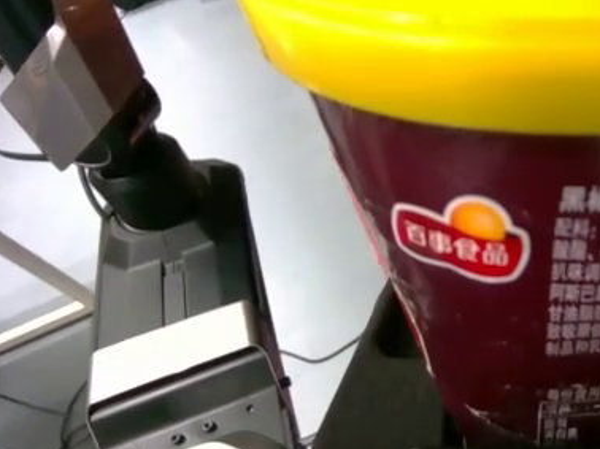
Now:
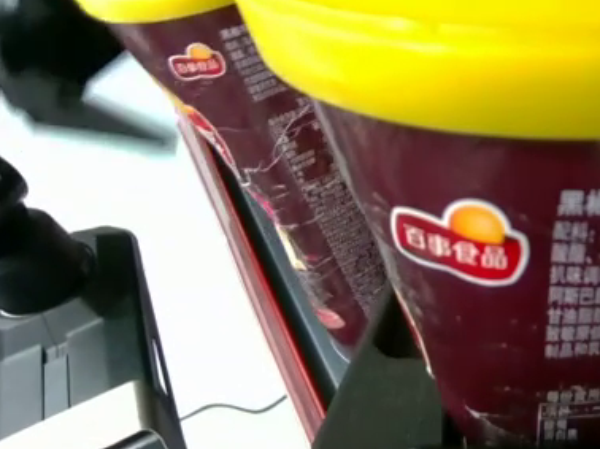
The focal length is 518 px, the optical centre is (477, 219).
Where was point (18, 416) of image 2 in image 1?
[142, 320]
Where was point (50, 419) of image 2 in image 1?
[169, 326]
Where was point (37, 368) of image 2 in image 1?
[157, 280]
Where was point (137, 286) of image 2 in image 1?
[244, 216]
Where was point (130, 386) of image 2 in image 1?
[239, 305]
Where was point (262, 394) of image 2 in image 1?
[321, 345]
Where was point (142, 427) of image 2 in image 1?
[250, 343]
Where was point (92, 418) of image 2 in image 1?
[206, 329]
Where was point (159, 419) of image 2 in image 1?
[265, 338]
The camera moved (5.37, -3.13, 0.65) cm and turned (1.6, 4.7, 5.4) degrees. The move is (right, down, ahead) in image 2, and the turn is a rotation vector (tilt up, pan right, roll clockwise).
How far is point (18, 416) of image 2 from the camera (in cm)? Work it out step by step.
Same point in image 1: (142, 320)
Lens distortion: too large to triangulate
Estimated depth: about 42.6 cm
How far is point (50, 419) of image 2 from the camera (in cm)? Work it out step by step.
Same point in image 1: (169, 326)
Lens distortion: too large to triangulate
Estimated depth: about 42.3 cm
